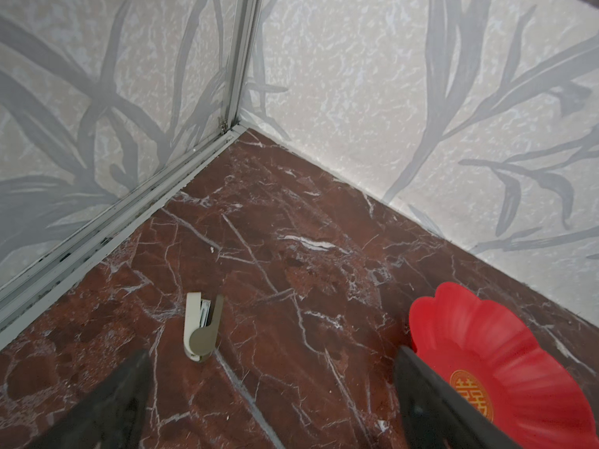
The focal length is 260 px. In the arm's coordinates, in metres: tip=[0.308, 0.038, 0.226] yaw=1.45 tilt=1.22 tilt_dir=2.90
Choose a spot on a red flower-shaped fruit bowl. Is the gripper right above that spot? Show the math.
Red flower-shaped fruit bowl: at (477, 345)
Spot straight below the gripper: (199, 431)
Error right in the image ≈ 0.384 m
Error up in the image ≈ 0.097 m
Image right, in the arm's axes = (cos(yaw), sin(yaw)) = (cos(1.45), sin(1.45)) = (0.121, 0.993)
Image up, in the arm's axes = (-sin(yaw), cos(yaw)) = (-0.993, 0.121)
Move = error right * image right + error up * image up = 0.384 * (0.121, 0.993) + 0.097 * (-0.993, 0.121) = (-0.050, 0.393) m
Goal = tip + move = (0.308, 0.038) + (-0.050, 0.393) = (0.258, 0.431) m
Length of the move = sqrt((-0.050)^2 + 0.393^2) = 0.396 m
Lined up (within 0.02 m)? 0.396 >= 0.02, so no
